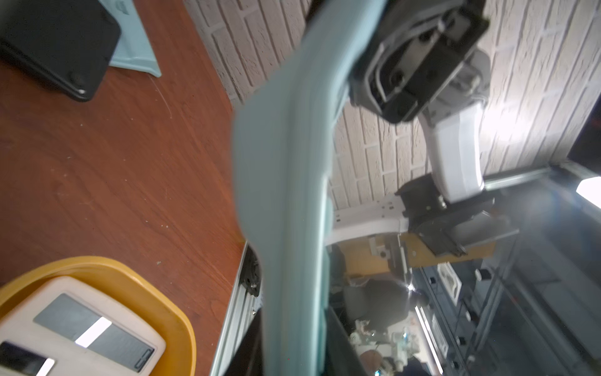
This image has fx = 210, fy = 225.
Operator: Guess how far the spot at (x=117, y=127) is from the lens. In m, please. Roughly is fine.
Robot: 0.25 meters
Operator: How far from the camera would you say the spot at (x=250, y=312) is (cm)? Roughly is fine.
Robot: 43 centimeters
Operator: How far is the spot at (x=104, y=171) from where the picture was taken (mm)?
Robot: 225 millimeters
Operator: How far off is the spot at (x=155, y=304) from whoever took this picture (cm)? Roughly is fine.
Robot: 19 centimeters
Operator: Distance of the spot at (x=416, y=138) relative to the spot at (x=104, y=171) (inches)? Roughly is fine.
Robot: 29 inches
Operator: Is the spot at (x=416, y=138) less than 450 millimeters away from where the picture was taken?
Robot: No
